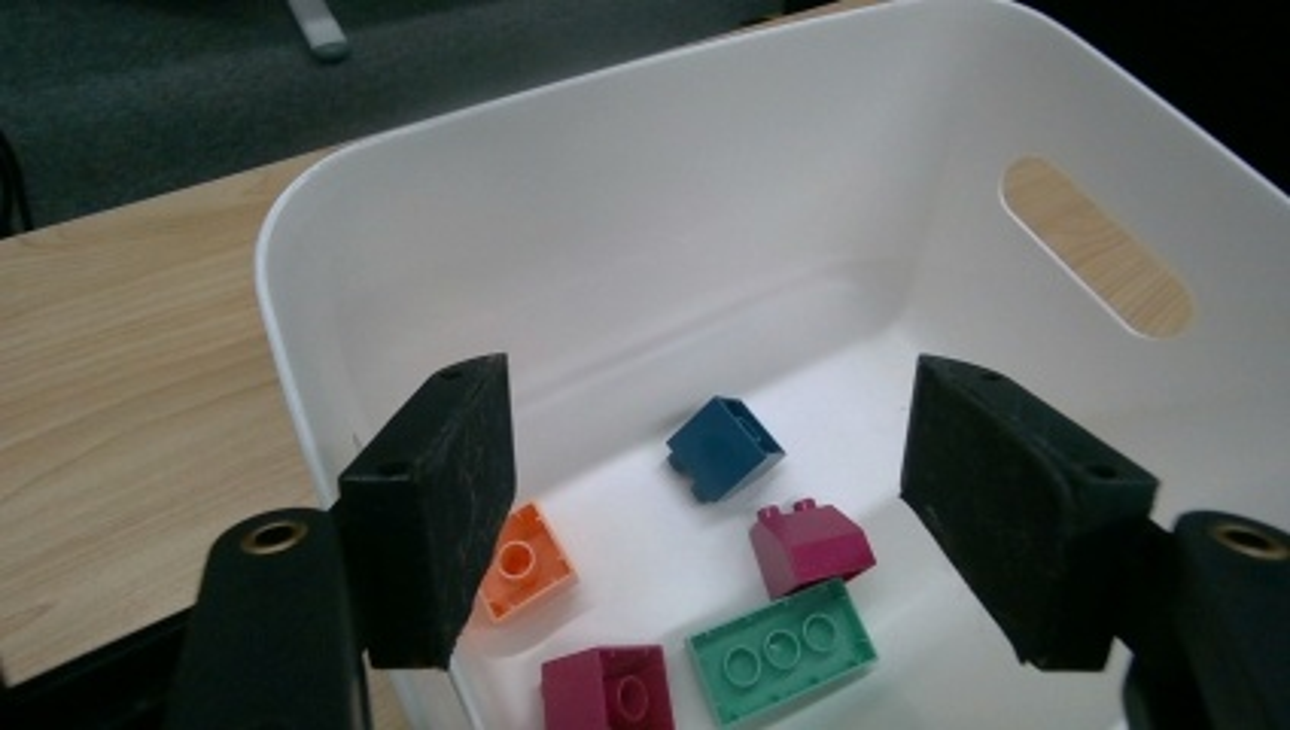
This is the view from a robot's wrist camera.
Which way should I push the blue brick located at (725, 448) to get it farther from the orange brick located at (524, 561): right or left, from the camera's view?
right
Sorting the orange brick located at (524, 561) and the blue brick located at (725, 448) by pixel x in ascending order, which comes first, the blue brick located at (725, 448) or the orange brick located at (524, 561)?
the orange brick
